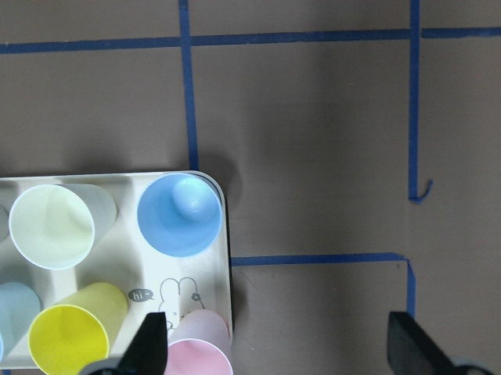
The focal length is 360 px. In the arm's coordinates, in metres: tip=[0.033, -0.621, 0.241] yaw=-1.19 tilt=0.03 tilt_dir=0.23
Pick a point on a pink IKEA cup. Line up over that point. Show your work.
Pink IKEA cup: at (204, 333)
Going straight down, the gripper lands at: (264, 221)
Gap right in the image ≈ -0.062 m
Gap up in the image ≈ -0.097 m
Image right, in the arm's axes = (cos(yaw), sin(yaw)) = (cos(-1.19), sin(-1.19)) = (0.372, -0.928)
Image up, in the arm's axes = (-sin(yaw), cos(yaw)) = (0.928, 0.372)
Move = gap right × image right + gap up × image up = -0.062 × (0.372, -0.928) + (-0.097) × (0.928, 0.372) = (-0.113, 0.021) m
Target = tip + move = (0.033, -0.621) + (-0.113, 0.021) = (-0.080, -0.600) m
Distance to move = √((-0.113)² + 0.021²) = 0.115 m
Lined up to begin with (within 0.02 m)? 0.115 ≥ 0.02, so no
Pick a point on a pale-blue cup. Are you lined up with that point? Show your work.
Pale-blue cup: at (180, 211)
Going straight down, the gripper lands at: (264, 221)
Gap right in the image ≈ -0.093 m
Gap up in the image ≈ 0.016 m
Image right, in the arm's axes = (cos(yaw), sin(yaw)) = (cos(-1.19), sin(-1.19)) = (0.372, -0.928)
Image up, in the arm's axes = (-sin(yaw), cos(yaw)) = (0.928, 0.372)
Move = gap right × image right + gap up × image up = -0.093 × (0.372, -0.928) + 0.016 × (0.928, 0.372) = (-0.020, 0.092) m
Target = tip + move = (0.033, -0.621) + (-0.020, 0.092) = (0.013, -0.529) m
Distance to move = √((-0.020)² + 0.092²) = 0.094 m
Lined up (within 0.02 m)? 0.094 ≥ 0.02, so no
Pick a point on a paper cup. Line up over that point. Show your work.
Paper cup: at (73, 333)
Going straight down, the gripper lands at: (264, 221)
Gap right in the image ≈ -0.207 m
Gap up in the image ≈ -0.110 m
Image right, in the arm's axes = (cos(yaw), sin(yaw)) = (cos(-1.19), sin(-1.19)) = (0.372, -0.928)
Image up, in the arm's axes = (-sin(yaw), cos(yaw)) = (0.928, 0.372)
Move = gap right × image right + gap up × image up = -0.207 × (0.372, -0.928) + (-0.110) × (0.928, 0.372) = (-0.179, 0.151) m
Target = tip + move = (0.033, -0.621) + (-0.179, 0.151) = (-0.146, -0.470) m
Distance to move = √((-0.179)² + 0.151²) = 0.234 m
Lined up to begin with (within 0.02 m)? 0.234 ≥ 0.02, so no
